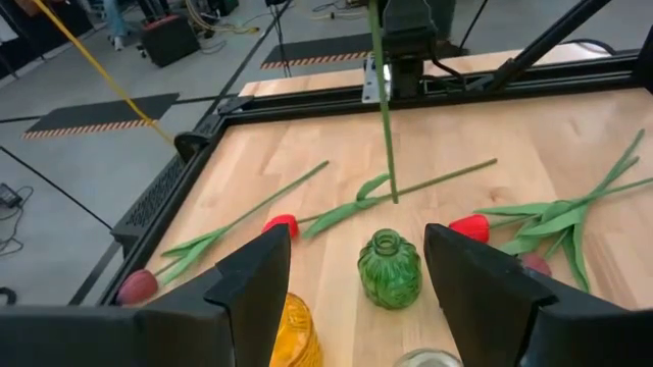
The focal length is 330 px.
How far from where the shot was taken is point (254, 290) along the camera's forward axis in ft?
0.229

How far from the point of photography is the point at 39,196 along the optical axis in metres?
2.266

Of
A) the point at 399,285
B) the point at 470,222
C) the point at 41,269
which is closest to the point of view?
the point at 399,285

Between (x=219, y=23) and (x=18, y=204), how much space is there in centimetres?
306.3

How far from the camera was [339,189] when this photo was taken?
0.489 meters

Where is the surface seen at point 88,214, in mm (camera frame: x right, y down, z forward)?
(-1481, 171, 2012)

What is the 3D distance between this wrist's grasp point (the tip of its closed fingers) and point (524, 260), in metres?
0.283

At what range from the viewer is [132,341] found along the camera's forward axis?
0.035 m

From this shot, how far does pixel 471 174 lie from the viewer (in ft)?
1.492

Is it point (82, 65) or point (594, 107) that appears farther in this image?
point (82, 65)

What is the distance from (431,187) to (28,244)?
2442mm

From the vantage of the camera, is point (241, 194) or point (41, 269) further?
point (41, 269)

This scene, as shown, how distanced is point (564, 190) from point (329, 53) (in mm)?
2732

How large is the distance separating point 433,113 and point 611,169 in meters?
0.260

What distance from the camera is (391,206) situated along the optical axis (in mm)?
444

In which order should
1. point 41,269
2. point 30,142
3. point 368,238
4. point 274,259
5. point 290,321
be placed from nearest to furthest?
point 274,259, point 290,321, point 368,238, point 41,269, point 30,142

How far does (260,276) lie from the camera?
0.240 ft

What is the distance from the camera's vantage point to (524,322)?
0.199 ft

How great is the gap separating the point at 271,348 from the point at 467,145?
0.482 m

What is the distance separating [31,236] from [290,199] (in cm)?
231.1

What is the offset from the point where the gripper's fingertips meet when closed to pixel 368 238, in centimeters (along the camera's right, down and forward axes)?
(4.0, 4.5, 30.5)

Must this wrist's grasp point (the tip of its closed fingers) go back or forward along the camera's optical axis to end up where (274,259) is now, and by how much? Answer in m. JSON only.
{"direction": "back", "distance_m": 0.026}

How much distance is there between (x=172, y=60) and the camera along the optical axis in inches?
142.06

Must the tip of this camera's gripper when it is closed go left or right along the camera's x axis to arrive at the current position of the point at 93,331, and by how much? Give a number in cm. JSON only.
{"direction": "left", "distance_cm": 3.5}

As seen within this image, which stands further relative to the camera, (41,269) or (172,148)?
(172,148)

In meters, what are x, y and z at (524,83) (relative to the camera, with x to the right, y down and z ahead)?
(0.329, -0.174, 0.550)

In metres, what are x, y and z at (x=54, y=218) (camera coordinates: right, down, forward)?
(-1.722, 0.200, 2.049)
